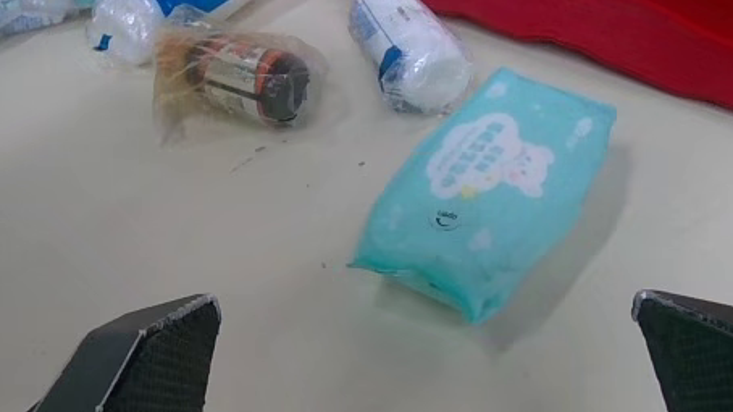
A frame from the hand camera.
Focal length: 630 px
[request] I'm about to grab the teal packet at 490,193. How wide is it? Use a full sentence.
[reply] The teal packet at 490,193 has a width of 5.1cm.
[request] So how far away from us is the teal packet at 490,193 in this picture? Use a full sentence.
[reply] Along the camera's viewing axis, the teal packet at 490,193 is 18.0cm out.
